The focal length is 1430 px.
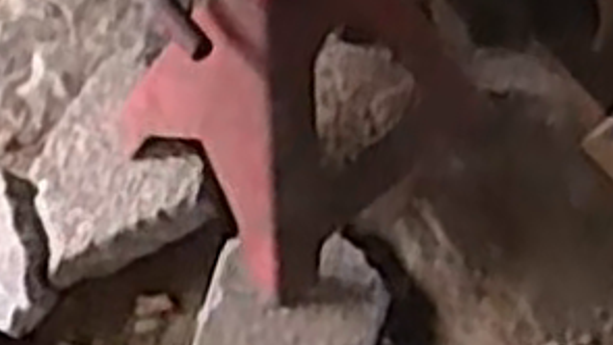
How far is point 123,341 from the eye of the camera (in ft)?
2.765

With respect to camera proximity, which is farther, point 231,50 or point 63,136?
point 63,136

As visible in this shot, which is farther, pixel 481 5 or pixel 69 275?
pixel 69 275

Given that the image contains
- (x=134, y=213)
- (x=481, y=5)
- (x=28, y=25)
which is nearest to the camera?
(x=481, y=5)

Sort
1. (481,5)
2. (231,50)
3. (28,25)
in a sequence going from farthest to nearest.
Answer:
(28,25) → (231,50) → (481,5)

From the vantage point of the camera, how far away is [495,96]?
830 millimetres

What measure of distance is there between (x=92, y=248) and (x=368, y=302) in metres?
0.163

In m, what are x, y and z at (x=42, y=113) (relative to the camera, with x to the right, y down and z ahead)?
(-0.169, -0.038, 0.929)

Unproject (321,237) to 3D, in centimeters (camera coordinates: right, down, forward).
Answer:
(0.8, 3.6, 79.7)

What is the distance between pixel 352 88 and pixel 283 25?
176 millimetres

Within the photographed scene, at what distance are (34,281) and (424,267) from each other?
22.5 cm

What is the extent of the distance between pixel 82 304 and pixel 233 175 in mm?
140

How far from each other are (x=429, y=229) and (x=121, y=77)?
0.704ft

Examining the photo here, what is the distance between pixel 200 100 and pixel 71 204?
0.123 meters

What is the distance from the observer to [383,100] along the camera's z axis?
2.900 feet

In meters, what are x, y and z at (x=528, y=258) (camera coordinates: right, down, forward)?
(0.125, 0.048, 0.798)

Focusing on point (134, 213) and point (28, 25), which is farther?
point (28, 25)

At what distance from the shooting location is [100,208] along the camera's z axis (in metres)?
0.837

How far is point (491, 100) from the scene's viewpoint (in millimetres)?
827

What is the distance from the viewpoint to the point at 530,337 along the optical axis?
0.779 metres

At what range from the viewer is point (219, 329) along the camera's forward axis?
2.625 ft

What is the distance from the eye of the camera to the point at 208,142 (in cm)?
78.2

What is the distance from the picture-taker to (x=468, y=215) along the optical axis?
0.815m
